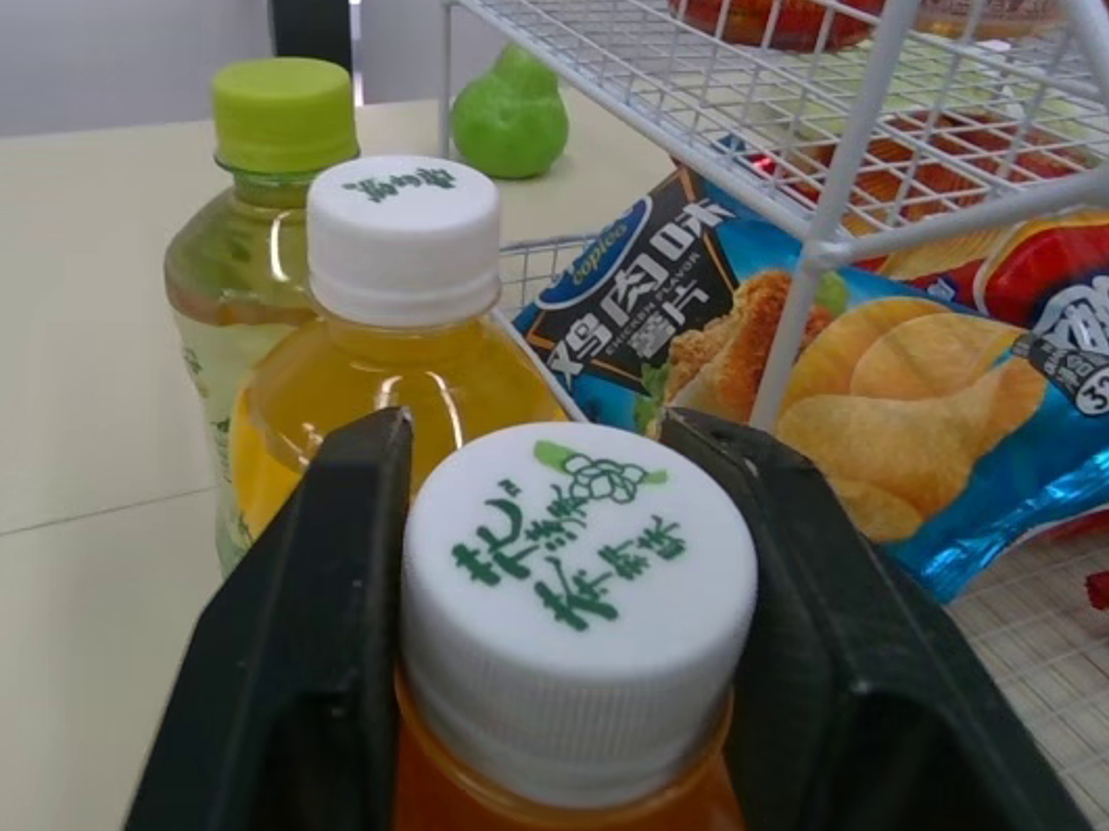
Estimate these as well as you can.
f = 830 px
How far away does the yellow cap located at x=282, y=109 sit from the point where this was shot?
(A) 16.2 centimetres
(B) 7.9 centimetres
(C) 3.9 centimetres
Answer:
A
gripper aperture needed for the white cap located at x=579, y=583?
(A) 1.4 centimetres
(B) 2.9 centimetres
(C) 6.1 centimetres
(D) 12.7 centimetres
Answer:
B
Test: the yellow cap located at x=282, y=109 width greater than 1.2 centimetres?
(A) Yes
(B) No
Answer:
A
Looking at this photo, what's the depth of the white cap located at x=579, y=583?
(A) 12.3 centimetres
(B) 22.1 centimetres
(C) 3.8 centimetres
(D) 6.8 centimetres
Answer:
D
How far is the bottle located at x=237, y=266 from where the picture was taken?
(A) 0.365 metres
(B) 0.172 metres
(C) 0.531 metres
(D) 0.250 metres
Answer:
B
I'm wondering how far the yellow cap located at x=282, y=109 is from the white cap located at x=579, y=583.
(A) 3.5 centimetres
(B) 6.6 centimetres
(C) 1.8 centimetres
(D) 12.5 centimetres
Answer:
D
